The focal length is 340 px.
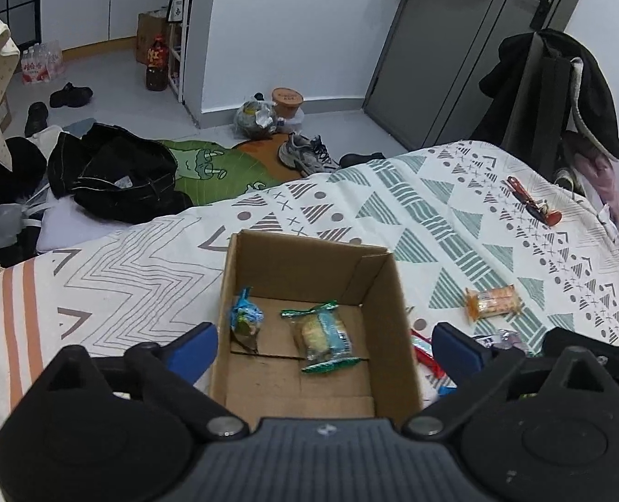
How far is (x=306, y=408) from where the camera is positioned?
29.9 cm

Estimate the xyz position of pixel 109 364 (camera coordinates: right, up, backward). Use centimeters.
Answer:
(-5.9, -3.4, -8.5)

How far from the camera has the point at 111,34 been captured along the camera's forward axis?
161.9cm

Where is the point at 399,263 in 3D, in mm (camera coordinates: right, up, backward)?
(120, -17, -448)

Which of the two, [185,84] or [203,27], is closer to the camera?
[203,27]

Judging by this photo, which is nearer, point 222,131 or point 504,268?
point 504,268

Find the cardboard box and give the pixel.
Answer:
(389, 301)

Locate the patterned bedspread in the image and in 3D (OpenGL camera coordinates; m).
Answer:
(421, 214), at (0.181, 0.059, -0.530)

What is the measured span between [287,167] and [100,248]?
95.4 centimetres

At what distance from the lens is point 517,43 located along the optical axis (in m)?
0.767

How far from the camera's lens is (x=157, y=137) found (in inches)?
48.34

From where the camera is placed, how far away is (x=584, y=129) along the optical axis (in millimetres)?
668

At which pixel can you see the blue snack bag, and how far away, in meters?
[247, 317], 0.303 meters

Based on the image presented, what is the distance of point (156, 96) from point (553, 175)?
164.3 cm

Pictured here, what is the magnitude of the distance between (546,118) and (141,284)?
3.078ft

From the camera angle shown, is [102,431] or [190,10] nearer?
[102,431]

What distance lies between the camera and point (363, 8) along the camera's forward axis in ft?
4.077

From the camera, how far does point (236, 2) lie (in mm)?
976

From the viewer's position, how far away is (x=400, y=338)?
27.8cm

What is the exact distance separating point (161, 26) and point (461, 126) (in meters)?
1.529

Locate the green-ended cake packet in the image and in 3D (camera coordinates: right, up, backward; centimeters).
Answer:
[323, 338], at (1.3, -8.5, -32.5)
